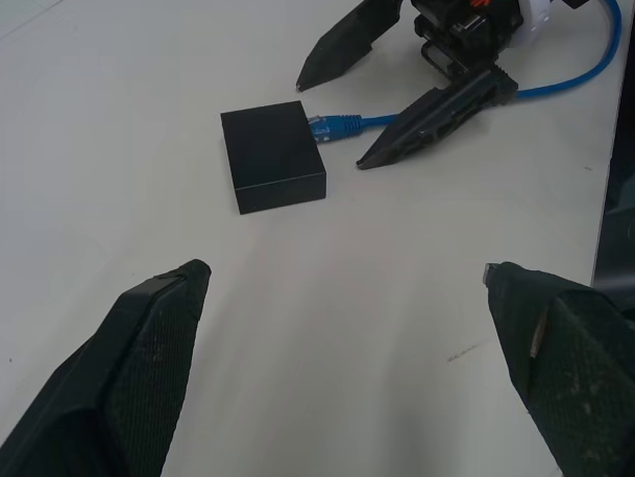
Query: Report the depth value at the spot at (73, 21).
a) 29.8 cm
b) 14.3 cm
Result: a)
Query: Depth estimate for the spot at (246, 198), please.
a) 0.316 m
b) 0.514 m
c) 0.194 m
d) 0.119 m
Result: c)
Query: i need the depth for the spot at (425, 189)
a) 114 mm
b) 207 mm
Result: b)
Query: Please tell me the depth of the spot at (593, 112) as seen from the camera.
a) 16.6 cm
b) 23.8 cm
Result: b)
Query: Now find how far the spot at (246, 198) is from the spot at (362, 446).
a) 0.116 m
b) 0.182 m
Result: a)
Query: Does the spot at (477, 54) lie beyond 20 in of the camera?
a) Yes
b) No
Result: b)
